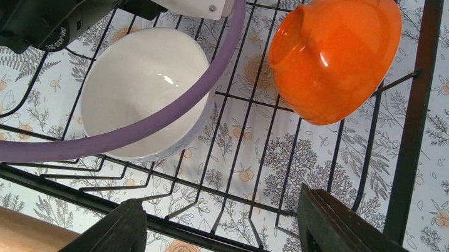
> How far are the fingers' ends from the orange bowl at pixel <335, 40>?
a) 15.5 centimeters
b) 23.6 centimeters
a) 15.5 centimeters
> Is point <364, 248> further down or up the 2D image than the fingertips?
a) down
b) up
a) down
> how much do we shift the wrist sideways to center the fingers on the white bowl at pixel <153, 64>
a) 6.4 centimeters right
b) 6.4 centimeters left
b) 6.4 centimeters left
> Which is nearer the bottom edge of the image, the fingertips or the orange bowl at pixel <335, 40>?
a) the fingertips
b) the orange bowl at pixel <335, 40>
a) the fingertips
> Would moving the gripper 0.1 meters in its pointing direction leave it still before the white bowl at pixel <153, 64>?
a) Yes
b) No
a) Yes
